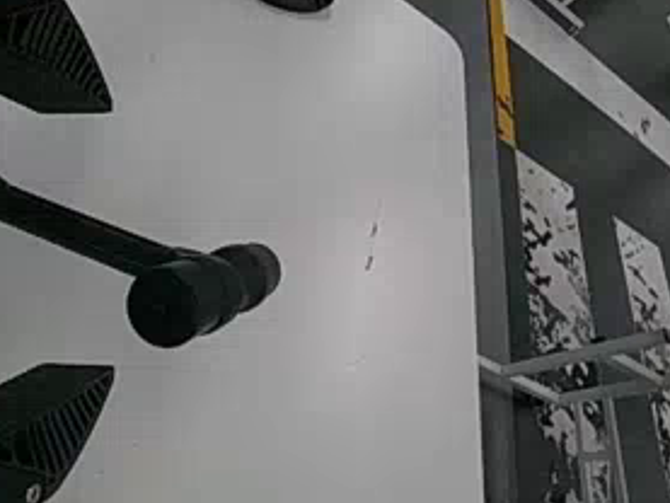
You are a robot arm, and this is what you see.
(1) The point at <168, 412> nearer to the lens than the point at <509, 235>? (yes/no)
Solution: yes
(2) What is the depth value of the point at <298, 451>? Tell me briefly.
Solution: About 37.9 centimeters from the camera.
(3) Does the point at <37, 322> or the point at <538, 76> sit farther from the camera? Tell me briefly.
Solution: That would be the point at <538, 76>.
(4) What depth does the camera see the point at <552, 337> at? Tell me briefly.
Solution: It's about 196.7 centimeters away.
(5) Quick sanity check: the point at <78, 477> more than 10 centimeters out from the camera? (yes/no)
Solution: yes
